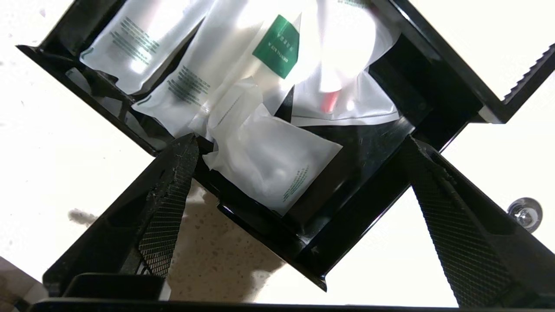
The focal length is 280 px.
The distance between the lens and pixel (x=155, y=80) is 18.0 centimetres.
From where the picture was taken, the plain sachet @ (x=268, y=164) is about 17.7 centimetres away.
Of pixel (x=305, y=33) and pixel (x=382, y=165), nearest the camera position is pixel (x=305, y=33).
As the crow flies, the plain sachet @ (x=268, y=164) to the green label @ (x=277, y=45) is 7.4 centimetres.
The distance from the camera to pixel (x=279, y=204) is 18.3 centimetres.
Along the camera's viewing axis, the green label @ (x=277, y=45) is 17.3 centimetres out.
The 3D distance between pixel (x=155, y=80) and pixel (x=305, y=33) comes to 10.0 centimetres.
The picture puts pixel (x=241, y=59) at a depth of 17.2 centimetres.
